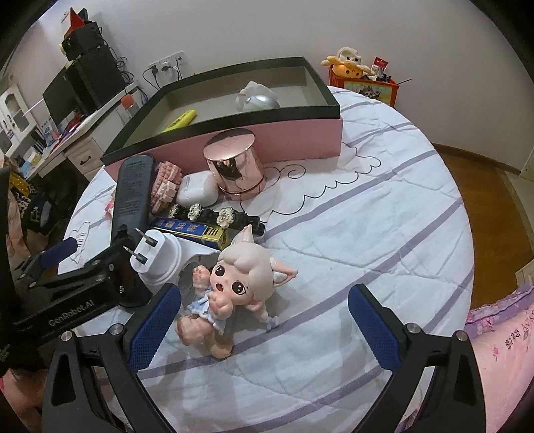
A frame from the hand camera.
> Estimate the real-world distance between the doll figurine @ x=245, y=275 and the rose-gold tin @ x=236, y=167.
A string stretched from the doll figurine @ x=245, y=275 to the rose-gold tin @ x=236, y=167 would measure 90 millimetres.
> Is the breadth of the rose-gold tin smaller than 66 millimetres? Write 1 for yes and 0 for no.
1
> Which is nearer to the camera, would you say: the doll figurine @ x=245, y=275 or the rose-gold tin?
Comparing the doll figurine @ x=245, y=275 and the rose-gold tin, the smaller distance from the camera belongs to the doll figurine.
